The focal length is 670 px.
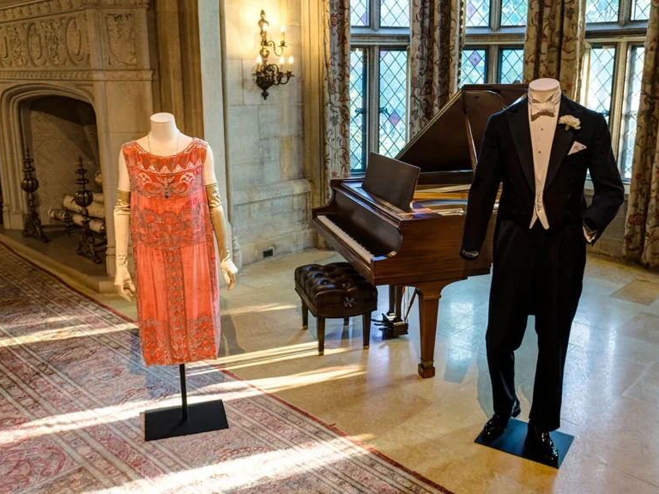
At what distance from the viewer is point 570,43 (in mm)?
6458

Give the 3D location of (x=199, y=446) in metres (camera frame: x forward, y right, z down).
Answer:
(3.57, -0.68, 1.05)

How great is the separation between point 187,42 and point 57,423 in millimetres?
3312

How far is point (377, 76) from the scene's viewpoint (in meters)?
7.55

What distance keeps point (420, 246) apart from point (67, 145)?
550 cm

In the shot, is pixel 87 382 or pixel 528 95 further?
pixel 87 382

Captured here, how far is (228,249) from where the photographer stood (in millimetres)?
3680

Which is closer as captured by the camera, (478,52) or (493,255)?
(493,255)

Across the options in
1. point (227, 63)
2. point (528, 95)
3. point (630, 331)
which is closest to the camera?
point (528, 95)

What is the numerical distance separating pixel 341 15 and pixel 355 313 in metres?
3.58

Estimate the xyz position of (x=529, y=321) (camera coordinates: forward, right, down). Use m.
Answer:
(5.28, 1.58, 0.59)

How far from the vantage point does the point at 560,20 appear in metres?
6.53

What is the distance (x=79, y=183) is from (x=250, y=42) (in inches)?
84.9

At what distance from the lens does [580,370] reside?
436 centimetres

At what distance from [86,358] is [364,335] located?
6.30 ft

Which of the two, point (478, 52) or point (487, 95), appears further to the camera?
point (478, 52)

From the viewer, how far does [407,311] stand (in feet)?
16.7

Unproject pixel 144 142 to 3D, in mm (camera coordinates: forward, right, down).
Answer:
(3370, -917, -518)

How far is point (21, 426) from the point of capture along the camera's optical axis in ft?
12.5

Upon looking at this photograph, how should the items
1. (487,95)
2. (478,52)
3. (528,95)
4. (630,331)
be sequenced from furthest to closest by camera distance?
1. (478,52)
2. (630,331)
3. (487,95)
4. (528,95)

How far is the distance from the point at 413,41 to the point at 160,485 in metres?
5.23

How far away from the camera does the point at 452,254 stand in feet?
13.1

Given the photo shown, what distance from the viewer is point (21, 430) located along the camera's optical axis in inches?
148
